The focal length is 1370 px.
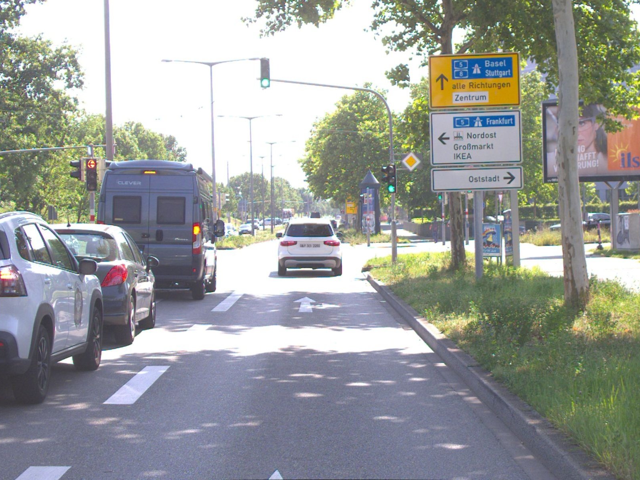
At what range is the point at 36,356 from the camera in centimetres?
1094

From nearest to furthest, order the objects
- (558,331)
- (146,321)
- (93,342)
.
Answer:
1. (93,342)
2. (558,331)
3. (146,321)

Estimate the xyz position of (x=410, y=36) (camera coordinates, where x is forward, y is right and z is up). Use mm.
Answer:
(33578, 2221, 4958)

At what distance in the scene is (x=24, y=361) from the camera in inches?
422

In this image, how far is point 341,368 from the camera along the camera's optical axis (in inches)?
562

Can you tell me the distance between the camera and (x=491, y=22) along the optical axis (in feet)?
105

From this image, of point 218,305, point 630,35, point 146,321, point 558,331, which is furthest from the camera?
point 630,35

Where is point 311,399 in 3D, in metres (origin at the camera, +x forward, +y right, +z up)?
(11.76, -0.07, -1.36)

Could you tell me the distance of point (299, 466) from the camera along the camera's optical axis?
8515mm

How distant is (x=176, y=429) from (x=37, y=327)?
1615 millimetres

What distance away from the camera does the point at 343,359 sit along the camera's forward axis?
15320 mm

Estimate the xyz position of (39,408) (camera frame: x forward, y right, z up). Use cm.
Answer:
(1110, -227, -135)

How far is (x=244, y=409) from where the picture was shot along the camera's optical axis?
36.6 feet

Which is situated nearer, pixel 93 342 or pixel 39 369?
pixel 39 369

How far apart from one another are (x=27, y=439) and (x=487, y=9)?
27581 millimetres

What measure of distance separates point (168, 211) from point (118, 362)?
1172 centimetres

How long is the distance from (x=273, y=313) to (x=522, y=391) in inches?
490

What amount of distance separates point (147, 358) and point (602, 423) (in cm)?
789

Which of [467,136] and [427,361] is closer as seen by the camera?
[427,361]

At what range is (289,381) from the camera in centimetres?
1305

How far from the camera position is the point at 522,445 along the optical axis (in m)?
9.50

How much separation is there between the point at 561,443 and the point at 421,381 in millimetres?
4810

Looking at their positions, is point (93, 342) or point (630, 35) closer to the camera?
point (93, 342)
